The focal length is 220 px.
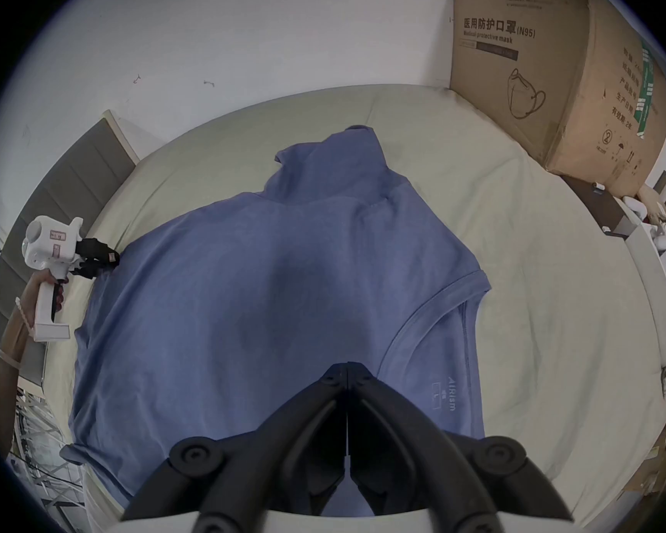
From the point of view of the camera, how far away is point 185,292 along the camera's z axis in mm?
217

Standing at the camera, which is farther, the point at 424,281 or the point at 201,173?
the point at 201,173

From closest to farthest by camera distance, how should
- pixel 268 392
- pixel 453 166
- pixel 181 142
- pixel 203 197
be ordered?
pixel 268 392
pixel 453 166
pixel 203 197
pixel 181 142

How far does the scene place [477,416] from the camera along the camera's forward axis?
11.3 centimetres

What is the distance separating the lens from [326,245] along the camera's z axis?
0.21 meters

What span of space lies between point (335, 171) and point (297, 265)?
0.413 feet

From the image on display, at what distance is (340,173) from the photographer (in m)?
0.25

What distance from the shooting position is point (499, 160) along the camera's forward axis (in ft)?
0.90

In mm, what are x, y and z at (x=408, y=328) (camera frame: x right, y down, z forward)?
(58, 48, 158)

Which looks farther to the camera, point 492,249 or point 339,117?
point 339,117

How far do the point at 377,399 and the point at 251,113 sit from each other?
0.81m

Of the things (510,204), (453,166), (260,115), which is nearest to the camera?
(510,204)

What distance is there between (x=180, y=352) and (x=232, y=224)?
0.16m

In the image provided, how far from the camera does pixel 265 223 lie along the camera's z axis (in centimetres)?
24.2

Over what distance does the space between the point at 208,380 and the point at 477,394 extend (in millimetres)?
232

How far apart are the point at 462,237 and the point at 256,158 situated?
362 mm

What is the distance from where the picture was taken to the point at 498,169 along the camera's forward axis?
0.851ft

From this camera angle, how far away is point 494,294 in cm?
16.3

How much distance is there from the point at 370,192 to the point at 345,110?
354 mm

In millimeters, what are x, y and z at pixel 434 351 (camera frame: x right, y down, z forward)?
(79, 66, 149)

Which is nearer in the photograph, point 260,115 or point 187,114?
point 260,115

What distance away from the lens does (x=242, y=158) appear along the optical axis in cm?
37.2

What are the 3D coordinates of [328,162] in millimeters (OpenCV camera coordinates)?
(-6, -130, 253)
